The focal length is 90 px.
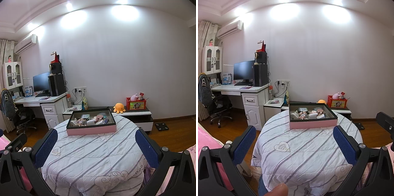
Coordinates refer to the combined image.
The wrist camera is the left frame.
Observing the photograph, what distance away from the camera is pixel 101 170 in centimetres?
26.1

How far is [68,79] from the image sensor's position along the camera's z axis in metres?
1.737

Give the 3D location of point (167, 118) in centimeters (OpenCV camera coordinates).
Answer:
(154.8, 43.4, 161.7)

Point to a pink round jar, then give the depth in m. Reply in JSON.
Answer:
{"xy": [100, 117], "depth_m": 0.573}

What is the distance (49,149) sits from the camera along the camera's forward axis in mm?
86

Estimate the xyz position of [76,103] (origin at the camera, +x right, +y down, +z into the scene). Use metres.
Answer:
(-0.435, 0.102, 1.824)

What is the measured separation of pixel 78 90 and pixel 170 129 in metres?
2.001

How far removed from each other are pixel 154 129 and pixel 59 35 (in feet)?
8.824

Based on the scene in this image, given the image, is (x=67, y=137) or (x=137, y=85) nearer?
(x=67, y=137)

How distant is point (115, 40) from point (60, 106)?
1.513 metres

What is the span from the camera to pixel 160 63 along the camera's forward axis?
1.403 m

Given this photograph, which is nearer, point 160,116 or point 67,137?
point 67,137

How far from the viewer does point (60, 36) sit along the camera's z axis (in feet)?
5.013

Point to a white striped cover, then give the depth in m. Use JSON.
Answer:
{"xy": [94, 156], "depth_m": 0.331}

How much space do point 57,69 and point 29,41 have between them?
1263 mm

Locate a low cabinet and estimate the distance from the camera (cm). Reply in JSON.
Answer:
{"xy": [137, 115], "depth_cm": 132.0}

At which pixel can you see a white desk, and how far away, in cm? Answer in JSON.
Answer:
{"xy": [49, 101], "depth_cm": 130.0}

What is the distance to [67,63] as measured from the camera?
1659mm

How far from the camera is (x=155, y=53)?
137.0cm

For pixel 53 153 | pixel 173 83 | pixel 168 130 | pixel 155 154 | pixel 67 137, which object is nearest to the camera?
pixel 155 154

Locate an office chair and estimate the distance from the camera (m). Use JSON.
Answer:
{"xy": [23, 117], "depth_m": 1.437}

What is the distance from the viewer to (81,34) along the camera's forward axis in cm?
147.3
